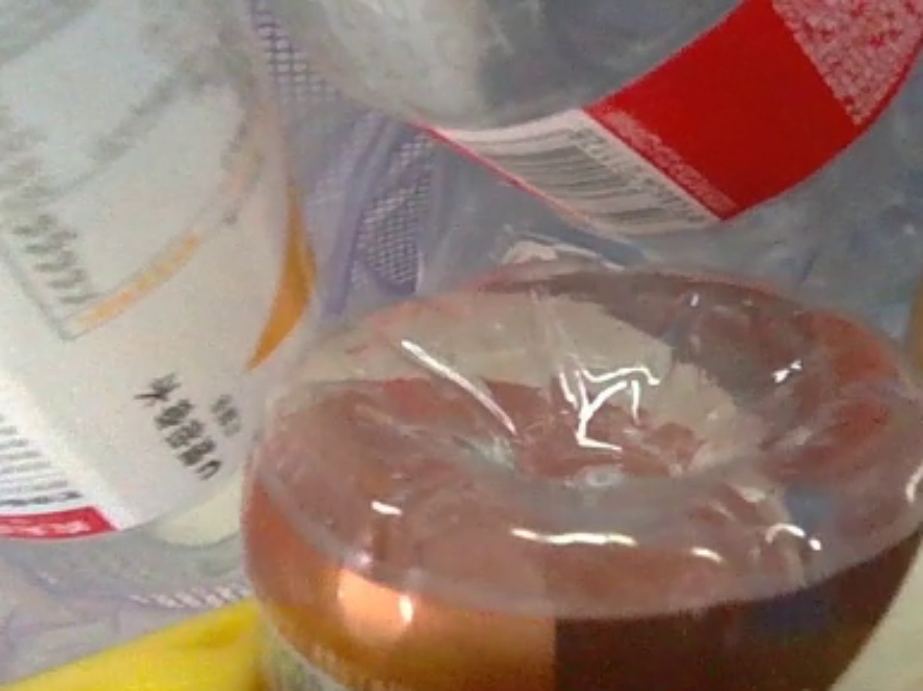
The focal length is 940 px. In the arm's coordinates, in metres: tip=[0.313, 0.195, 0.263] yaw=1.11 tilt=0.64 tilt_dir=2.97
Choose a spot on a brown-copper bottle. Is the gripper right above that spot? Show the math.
Brown-copper bottle: pixel (584, 498)
Spot straight below the gripper: (600, 639)
Error right in the picture ≈ 0.005 m
Error up in the picture ≈ 0.016 m
Picture right, in the arm's axes = (cos(yaw), sin(yaw)) = (cos(1.11), sin(1.11)) = (0.445, 0.896)
Picture up, in the arm's axes = (-sin(yaw), cos(yaw)) = (-0.896, 0.445)
Move = error right × picture right + error up × picture up = 0.005 × (0.445, 0.896) + 0.016 × (-0.896, 0.445) = (-0.012, 0.012) m
Target = tip + move = (0.313, 0.195) + (-0.012, 0.012) = (0.301, 0.207) m
Distance to move = √((-0.012)² + 0.012²) = 0.017 m
Lined up (within 0.02 m)? 0.017 < 0.02, so yes
